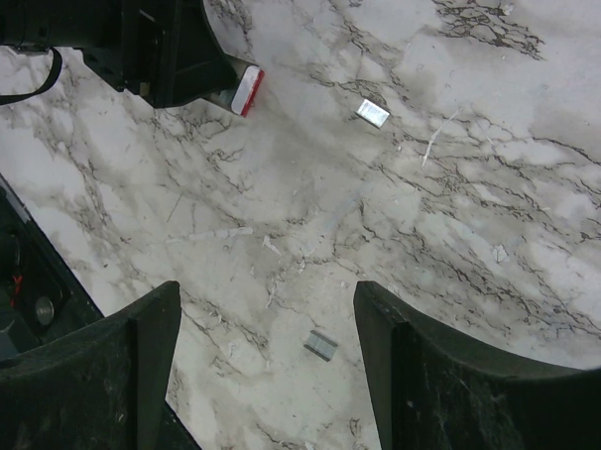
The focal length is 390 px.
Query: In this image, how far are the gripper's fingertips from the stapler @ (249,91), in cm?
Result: approx 20.3 centimetres
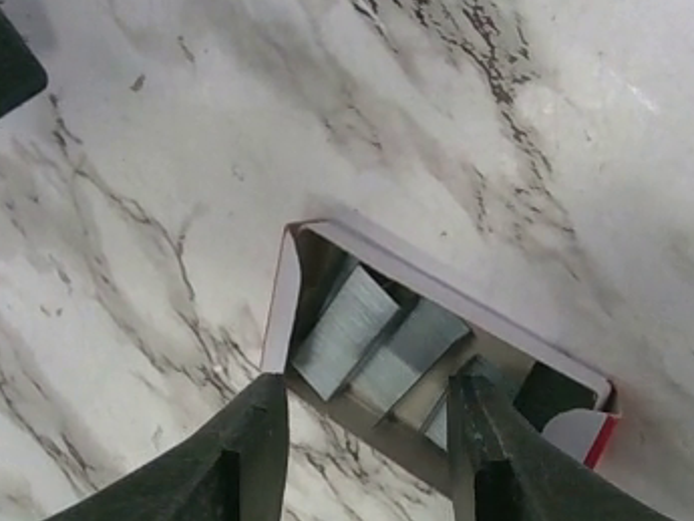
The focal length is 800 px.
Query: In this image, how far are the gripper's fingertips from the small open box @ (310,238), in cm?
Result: approx 3.7 centimetres
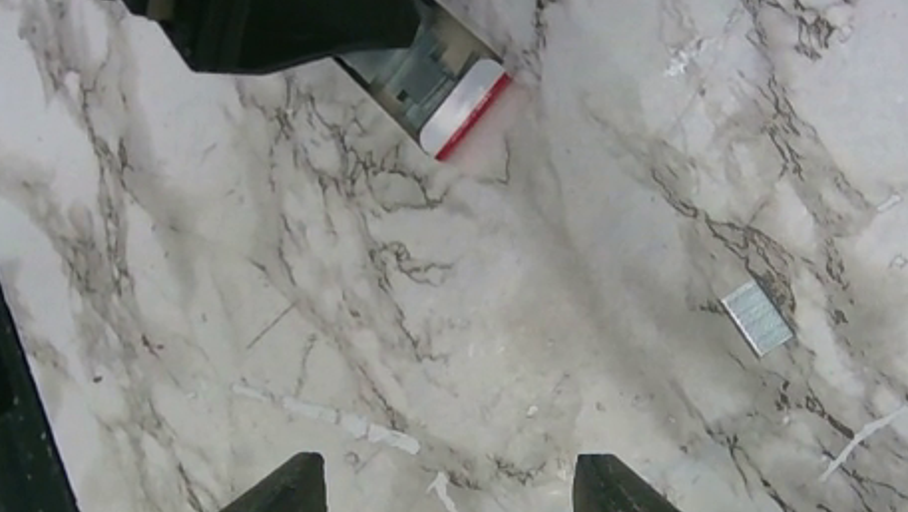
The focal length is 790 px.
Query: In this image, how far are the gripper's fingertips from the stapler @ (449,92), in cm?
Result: approx 17.2 centimetres
